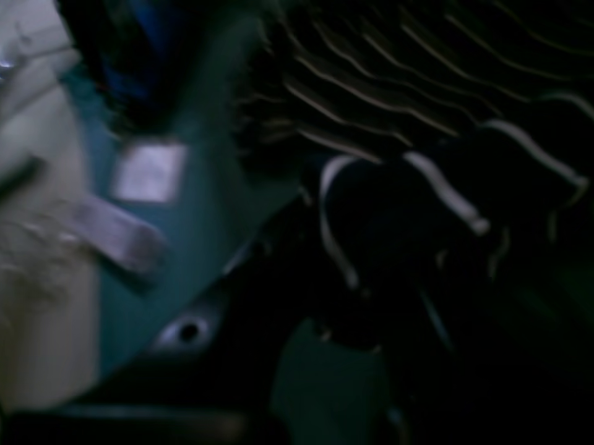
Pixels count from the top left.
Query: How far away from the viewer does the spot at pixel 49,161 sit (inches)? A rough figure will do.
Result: Looks like 20 inches.
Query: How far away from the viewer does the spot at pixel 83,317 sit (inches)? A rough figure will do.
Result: Looks like 15 inches.
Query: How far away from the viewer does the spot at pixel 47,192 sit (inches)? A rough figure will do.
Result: Looks like 19 inches.
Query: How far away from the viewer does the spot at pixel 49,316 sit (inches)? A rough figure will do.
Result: Looks like 16 inches.
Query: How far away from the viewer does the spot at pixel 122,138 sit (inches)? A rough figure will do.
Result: Looks like 17 inches.
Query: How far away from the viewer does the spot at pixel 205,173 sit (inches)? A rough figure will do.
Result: Looks like 14 inches.
